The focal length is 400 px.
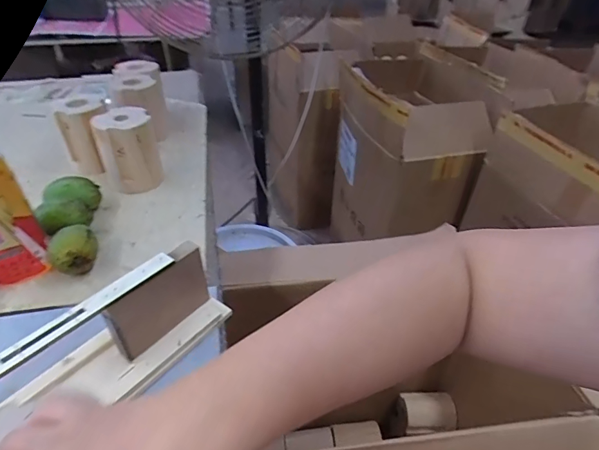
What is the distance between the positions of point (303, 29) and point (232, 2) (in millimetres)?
870

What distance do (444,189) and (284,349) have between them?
90.2 cm

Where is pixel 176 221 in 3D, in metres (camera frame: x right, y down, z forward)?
(-0.165, -0.005, 0.535)

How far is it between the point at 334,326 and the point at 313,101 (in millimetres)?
1192

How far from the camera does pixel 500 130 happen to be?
34.38 inches

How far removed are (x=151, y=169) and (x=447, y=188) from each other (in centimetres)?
71.8

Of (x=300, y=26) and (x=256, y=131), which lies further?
(x=300, y=26)

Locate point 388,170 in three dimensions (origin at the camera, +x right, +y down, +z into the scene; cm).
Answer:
(21.7, -13.3, 97.6)

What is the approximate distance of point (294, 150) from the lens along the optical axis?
147.6 cm

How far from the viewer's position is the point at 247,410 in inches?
7.01

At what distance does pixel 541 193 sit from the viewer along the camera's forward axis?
0.779 metres

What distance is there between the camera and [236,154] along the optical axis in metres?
2.073

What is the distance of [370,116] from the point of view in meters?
0.965

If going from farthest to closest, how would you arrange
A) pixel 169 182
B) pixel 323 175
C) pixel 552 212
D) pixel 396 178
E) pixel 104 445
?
pixel 323 175, pixel 396 178, pixel 552 212, pixel 169 182, pixel 104 445

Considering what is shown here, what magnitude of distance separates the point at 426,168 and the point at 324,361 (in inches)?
32.72

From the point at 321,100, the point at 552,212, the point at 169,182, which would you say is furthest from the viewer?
the point at 321,100

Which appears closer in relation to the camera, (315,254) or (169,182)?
(169,182)

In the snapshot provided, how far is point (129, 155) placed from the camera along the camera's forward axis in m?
0.555

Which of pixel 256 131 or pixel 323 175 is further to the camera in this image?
pixel 323 175

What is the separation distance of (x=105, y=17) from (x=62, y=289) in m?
1.520

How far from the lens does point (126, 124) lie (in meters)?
0.542

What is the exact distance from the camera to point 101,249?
1.619 feet

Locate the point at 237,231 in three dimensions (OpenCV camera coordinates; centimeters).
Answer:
(-15.9, 1.6, 102.1)
